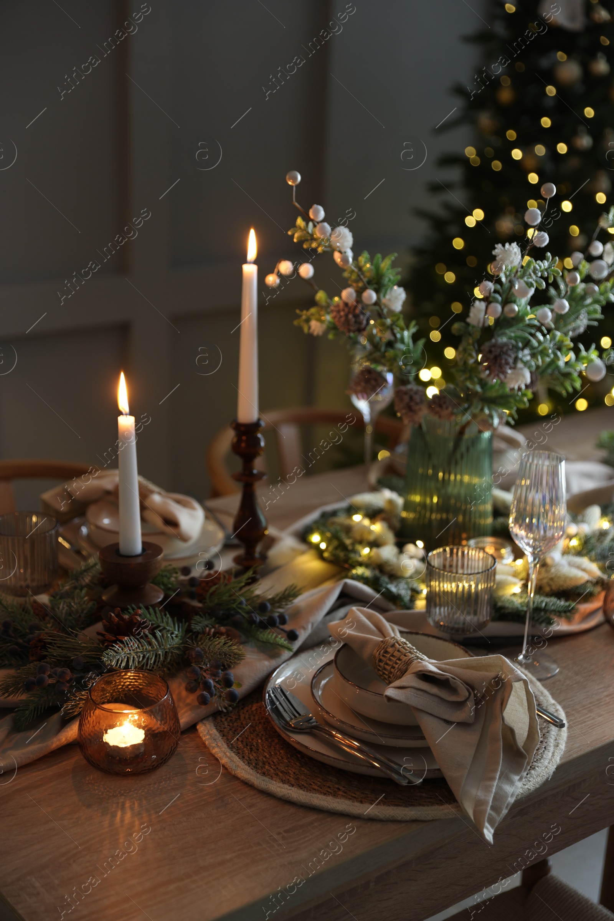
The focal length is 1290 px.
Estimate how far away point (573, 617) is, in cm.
152.6
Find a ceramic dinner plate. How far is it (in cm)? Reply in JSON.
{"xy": [322, 747], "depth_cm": 125.3}
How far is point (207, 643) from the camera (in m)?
1.354
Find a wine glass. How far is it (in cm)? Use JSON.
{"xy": [538, 532], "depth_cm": 141.5}
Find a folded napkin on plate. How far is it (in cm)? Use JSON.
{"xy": [461, 718], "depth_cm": 123.6}
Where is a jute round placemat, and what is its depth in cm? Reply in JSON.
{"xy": [344, 786], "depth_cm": 122.3}
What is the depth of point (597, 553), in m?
1.658
